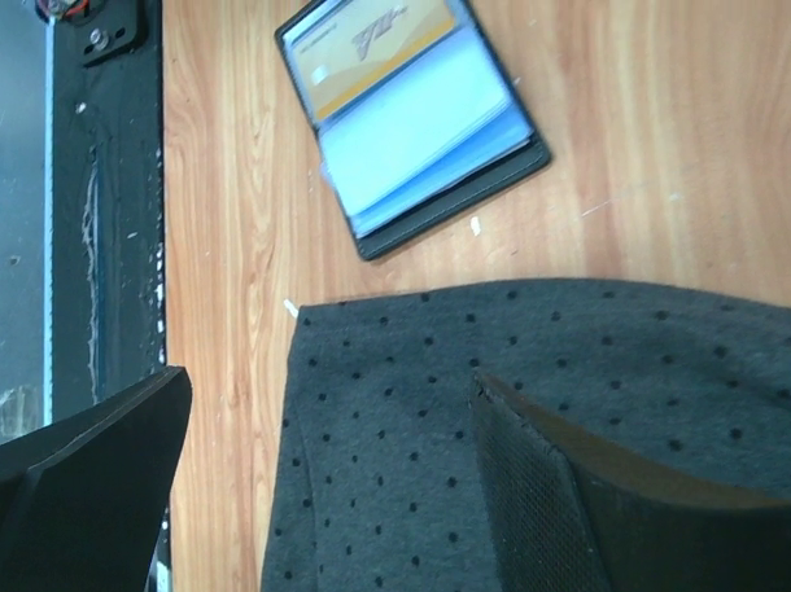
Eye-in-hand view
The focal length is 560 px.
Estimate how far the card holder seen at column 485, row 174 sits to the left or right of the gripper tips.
71 millimetres to the right

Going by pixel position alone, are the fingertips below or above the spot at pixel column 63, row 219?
below

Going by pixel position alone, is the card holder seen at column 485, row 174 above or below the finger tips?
above

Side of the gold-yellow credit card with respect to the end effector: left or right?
right

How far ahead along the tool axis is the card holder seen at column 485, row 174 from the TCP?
~135 millimetres

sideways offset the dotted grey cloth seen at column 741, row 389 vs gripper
150 millimetres to the right

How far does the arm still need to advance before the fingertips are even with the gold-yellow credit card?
~216 millimetres

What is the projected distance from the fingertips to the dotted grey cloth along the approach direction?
~27 millimetres

